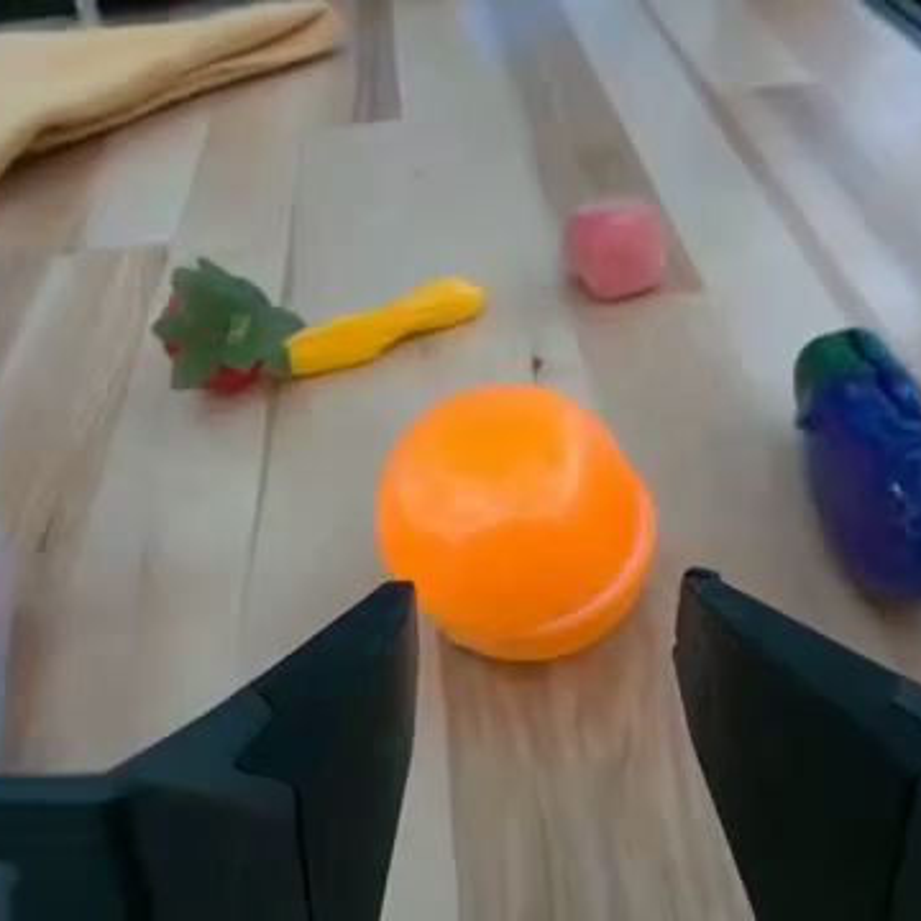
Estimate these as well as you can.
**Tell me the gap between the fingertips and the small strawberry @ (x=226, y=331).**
14.8 cm

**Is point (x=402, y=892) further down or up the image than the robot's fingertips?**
down

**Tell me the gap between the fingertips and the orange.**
3.6 cm

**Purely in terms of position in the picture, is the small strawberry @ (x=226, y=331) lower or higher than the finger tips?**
higher

